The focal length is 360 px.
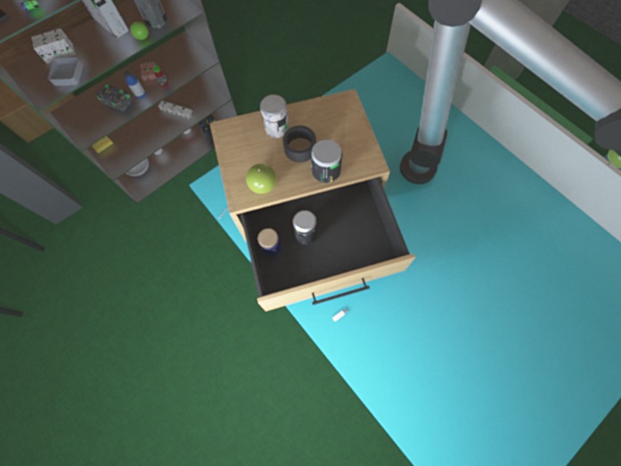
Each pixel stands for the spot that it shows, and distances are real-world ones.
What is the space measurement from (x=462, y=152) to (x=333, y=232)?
690 millimetres

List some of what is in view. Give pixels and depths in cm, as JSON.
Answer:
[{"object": "can", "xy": [305, 227], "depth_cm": 103.1}, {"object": "jar", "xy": [269, 242], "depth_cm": 104.5}]

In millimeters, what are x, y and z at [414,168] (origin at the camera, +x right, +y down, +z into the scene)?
(394, -243, 1360)

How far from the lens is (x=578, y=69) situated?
75.9 cm

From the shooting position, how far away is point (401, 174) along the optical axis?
140.9 cm

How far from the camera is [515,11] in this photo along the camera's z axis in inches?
29.16

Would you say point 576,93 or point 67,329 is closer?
point 576,93

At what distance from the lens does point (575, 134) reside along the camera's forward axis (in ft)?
6.93

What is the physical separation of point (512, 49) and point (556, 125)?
592 mm

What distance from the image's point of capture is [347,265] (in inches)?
43.84

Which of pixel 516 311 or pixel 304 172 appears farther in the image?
pixel 516 311

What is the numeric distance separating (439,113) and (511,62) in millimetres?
1809

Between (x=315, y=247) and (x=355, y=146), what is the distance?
1.089 feet

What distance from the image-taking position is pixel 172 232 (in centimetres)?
221.6

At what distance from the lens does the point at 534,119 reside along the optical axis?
4.156 ft

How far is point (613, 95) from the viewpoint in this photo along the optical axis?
0.77m

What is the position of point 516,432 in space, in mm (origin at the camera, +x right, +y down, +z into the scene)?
(622, 603, 1086)

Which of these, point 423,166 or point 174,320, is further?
point 174,320
